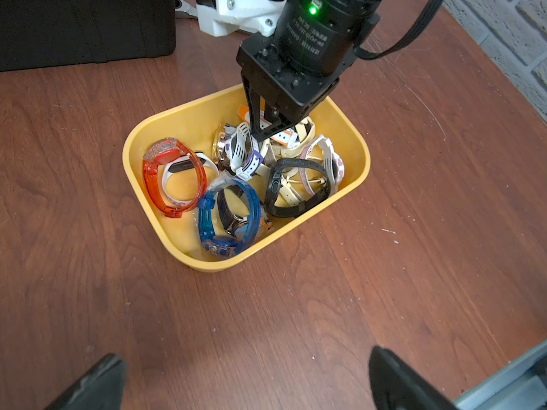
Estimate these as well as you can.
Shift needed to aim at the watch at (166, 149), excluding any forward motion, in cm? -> left: 8.6 cm; up: 1.9 cm
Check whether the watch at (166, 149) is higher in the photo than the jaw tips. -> yes
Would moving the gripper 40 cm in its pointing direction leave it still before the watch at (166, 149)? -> no
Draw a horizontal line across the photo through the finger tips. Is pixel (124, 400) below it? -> yes
